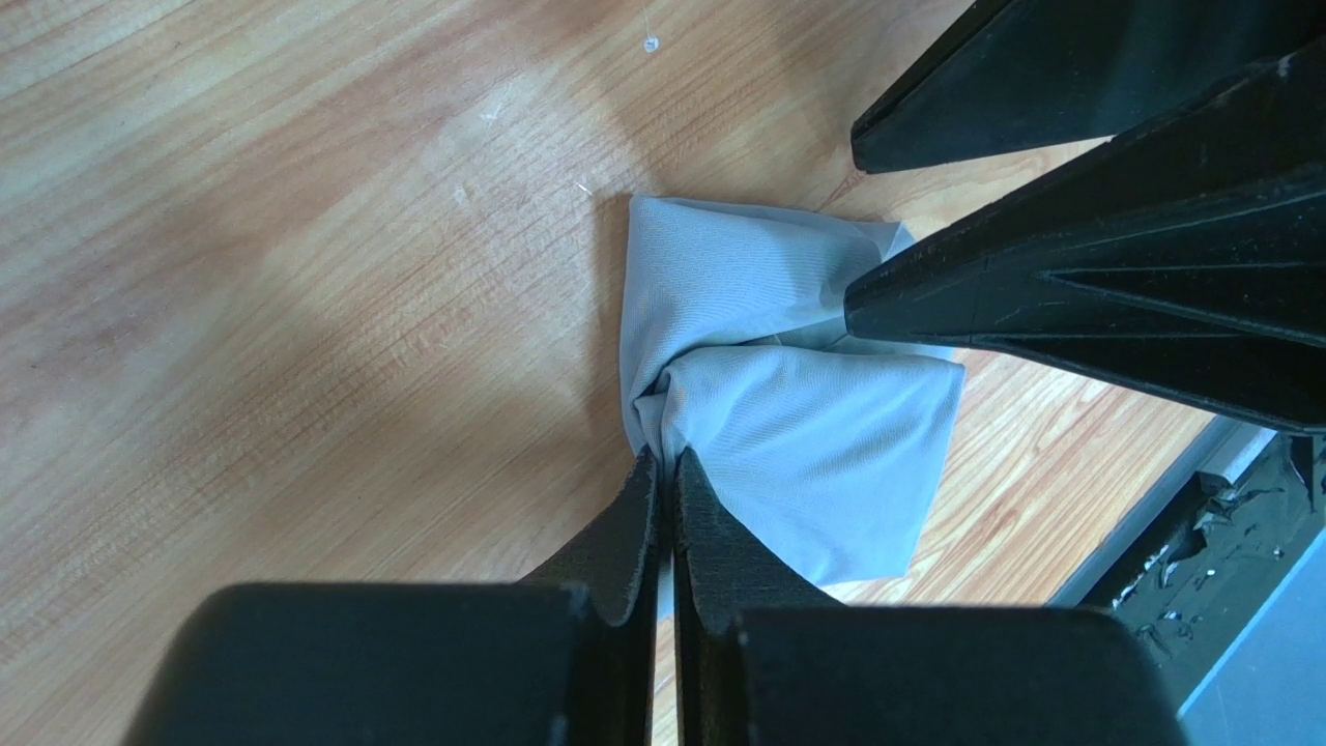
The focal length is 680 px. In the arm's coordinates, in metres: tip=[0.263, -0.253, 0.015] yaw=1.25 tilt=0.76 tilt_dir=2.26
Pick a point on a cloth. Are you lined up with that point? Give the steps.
Cloth: pixel (786, 397)
Spot straight below the gripper: (653, 452)
Error right in the picture ≈ 0.024 m
Error up in the picture ≈ 0.014 m
Picture right, in the arm's axes = (cos(yaw), sin(yaw)) = (cos(1.25), sin(1.25)) = (0.315, 0.949)
Picture up, in the arm's axes = (-sin(yaw), cos(yaw)) = (-0.949, 0.315)
Move = error right × picture right + error up × picture up = 0.024 × (0.315, 0.949) + 0.014 × (-0.949, 0.315) = (-0.006, 0.027) m
Goal = tip + move = (0.263, -0.253) + (-0.006, 0.027) = (0.257, -0.226) m
Length of the move = √((-0.006)² + 0.027²) = 0.028 m
Lined up (within 0.02 m)? 0.028 ≥ 0.02, so no
